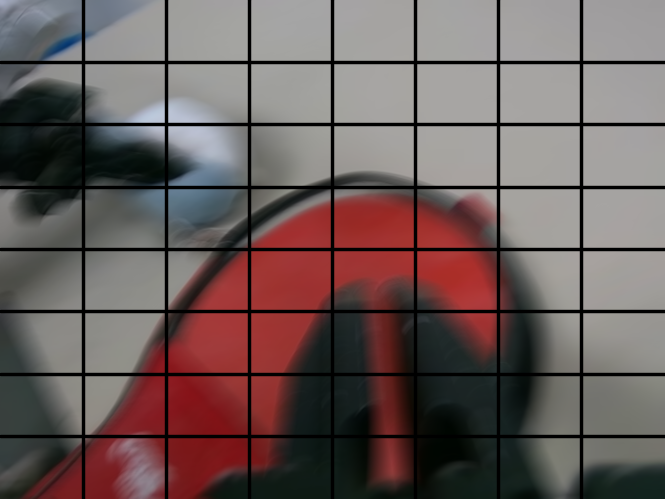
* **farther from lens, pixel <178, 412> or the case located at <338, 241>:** The case located at <338, 241>
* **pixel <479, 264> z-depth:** 7.7 inches
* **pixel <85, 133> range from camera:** 10.0 inches
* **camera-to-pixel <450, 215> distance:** 8.7 inches
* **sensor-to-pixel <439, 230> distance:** 8.4 inches
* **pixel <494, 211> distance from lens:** 9.2 inches
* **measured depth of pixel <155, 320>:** 9.6 inches
